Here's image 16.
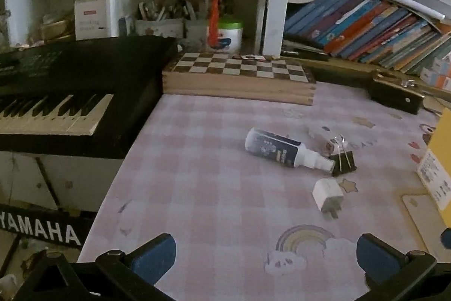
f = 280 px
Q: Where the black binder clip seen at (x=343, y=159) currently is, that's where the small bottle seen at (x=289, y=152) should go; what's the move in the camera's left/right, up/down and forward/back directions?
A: Right by 75 mm / down by 8 mm / forward by 17 mm.
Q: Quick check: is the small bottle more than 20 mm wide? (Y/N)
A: Y.
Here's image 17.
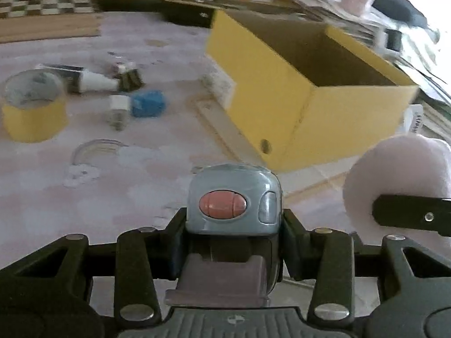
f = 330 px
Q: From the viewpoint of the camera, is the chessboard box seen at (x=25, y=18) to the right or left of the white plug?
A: Left.
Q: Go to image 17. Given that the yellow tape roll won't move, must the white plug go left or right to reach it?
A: Left.
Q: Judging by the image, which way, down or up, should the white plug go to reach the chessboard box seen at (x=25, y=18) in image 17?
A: Up.
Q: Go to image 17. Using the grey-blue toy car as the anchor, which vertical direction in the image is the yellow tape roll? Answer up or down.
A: Up.
